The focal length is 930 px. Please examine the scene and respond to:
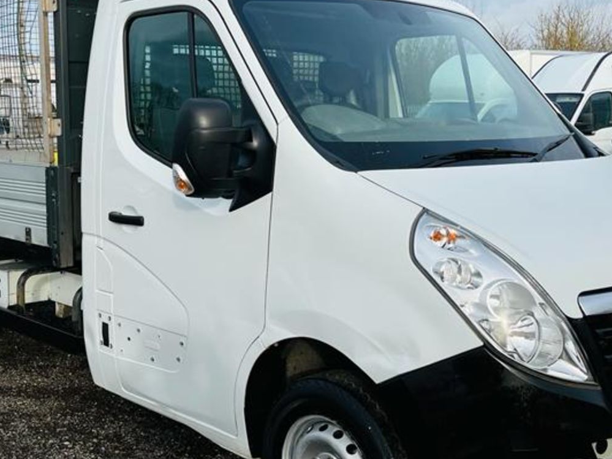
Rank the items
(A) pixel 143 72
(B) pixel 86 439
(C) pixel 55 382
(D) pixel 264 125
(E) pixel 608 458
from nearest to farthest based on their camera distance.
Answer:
(E) pixel 608 458
(D) pixel 264 125
(A) pixel 143 72
(B) pixel 86 439
(C) pixel 55 382

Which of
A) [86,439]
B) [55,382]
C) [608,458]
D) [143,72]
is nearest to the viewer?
[608,458]

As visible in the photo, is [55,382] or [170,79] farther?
[55,382]

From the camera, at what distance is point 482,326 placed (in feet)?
9.32

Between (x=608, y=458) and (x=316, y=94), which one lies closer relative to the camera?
(x=608, y=458)

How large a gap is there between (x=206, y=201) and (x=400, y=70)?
1.05 m

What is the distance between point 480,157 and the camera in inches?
138

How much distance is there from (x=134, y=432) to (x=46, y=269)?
1049 mm

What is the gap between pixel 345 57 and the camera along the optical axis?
3.85 metres

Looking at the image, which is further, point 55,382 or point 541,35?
point 541,35

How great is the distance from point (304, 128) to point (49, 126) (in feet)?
5.45

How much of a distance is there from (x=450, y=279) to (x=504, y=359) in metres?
0.29

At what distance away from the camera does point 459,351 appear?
283cm

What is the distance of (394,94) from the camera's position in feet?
12.6

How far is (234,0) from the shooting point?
3691 millimetres

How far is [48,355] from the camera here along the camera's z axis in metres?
6.37

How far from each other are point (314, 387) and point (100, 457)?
5.80 ft

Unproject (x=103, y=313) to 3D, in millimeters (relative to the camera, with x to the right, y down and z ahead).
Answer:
(-923, 382, 4235)

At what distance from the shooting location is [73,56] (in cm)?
450

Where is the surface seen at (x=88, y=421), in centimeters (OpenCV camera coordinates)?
(-118, 103, 504)

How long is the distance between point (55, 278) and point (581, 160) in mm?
2809

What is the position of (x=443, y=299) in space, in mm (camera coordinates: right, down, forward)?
(417, 213, 2866)

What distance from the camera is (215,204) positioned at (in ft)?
11.8
